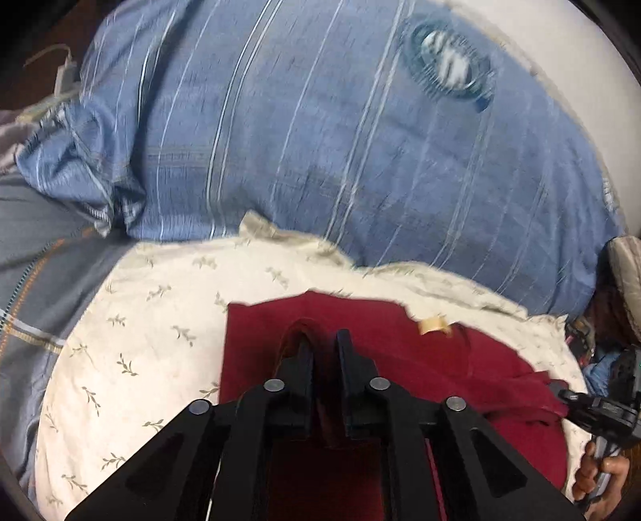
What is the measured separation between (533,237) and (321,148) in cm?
36.9

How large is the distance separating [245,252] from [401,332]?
172mm

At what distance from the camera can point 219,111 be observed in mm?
209

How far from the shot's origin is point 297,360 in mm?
99

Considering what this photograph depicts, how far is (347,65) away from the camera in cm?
20.2

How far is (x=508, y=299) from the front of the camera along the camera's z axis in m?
0.344

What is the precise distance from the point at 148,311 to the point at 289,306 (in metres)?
0.122

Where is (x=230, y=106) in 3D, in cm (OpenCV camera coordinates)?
(-9.9, -18.0, 20.8)

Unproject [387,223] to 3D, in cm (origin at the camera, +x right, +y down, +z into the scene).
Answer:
(7.5, -5.9, 27.8)

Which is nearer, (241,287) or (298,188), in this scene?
(241,287)

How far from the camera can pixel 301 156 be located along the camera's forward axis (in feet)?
0.783

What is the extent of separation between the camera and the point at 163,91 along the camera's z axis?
7.42 inches

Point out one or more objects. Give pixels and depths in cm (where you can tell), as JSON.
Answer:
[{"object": "cream leaf-print cloth", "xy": [160, 304], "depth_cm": 17.5}, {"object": "dark red garment", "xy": [381, 325], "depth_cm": 22.8}, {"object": "round crest", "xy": [448, 72]}, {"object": "big blue plaid pillow", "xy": [341, 140], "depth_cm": 23.7}]

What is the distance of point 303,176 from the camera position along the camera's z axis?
24.6 cm

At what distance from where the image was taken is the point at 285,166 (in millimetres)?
240

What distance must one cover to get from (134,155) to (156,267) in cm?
14.1

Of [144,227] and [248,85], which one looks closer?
[248,85]

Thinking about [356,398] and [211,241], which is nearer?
[356,398]
